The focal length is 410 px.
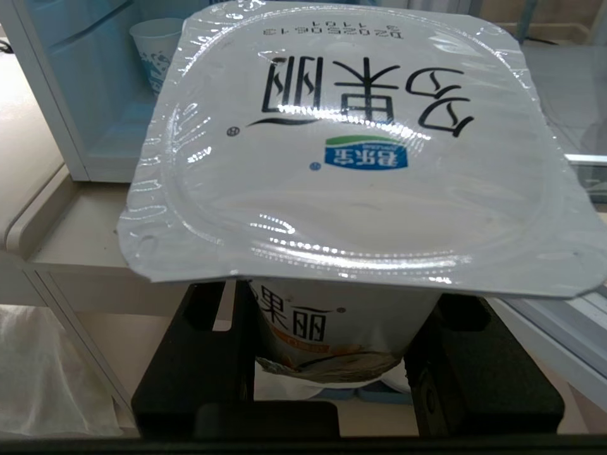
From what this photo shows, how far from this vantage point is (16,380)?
0.76m

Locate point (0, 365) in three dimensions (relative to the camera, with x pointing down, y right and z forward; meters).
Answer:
(0.262, -0.577, 0.749)

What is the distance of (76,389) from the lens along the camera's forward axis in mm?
736

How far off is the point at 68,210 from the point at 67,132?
0.292ft

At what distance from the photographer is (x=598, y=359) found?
0.28 meters

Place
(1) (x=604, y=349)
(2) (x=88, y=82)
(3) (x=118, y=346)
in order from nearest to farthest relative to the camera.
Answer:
(1) (x=604, y=349)
(2) (x=88, y=82)
(3) (x=118, y=346)

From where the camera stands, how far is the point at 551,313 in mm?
297

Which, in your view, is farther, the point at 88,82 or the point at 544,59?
the point at 544,59

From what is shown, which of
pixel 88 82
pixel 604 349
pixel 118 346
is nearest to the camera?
pixel 604 349

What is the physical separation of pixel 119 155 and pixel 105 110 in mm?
69

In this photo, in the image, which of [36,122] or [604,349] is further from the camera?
[36,122]

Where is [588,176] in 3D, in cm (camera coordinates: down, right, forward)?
(-5.5, 31.0, 45.7)

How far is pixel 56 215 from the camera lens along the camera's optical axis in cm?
45.1

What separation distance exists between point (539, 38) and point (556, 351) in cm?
67.2

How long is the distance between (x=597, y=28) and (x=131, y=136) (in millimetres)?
750

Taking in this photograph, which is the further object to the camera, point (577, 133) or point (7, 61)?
point (7, 61)

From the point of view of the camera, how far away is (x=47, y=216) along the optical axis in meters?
0.44

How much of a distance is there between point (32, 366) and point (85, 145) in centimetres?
52.2

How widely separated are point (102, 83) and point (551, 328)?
1.670ft

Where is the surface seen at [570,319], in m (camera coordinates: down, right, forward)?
(0.064, 0.183, 0.289)

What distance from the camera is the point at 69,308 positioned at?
480 millimetres

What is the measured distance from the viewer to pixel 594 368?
0.927 feet

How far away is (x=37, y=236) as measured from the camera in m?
0.42
